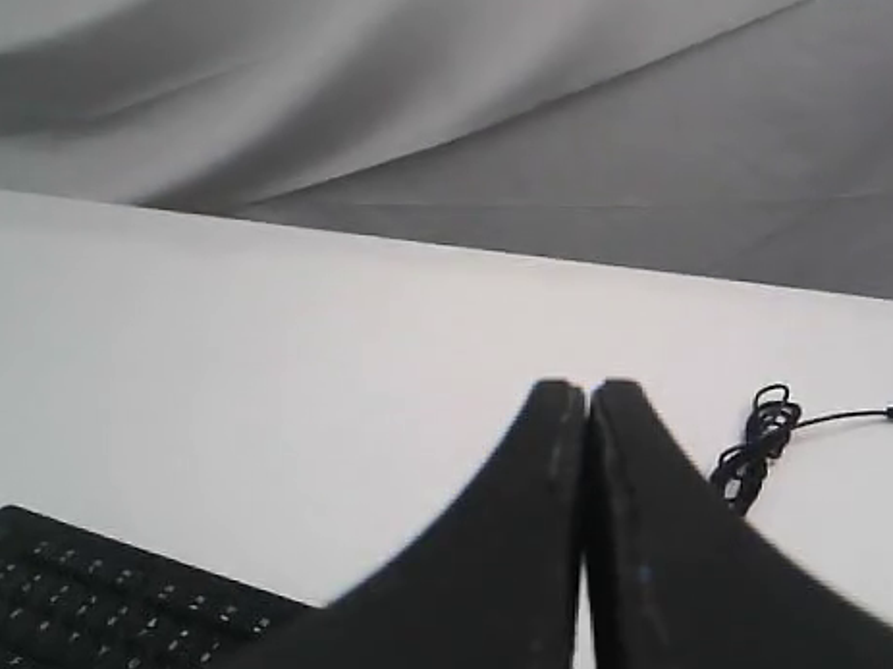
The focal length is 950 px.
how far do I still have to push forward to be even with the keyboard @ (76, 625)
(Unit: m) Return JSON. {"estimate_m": 0.24}
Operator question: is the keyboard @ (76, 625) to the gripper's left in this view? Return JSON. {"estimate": true}
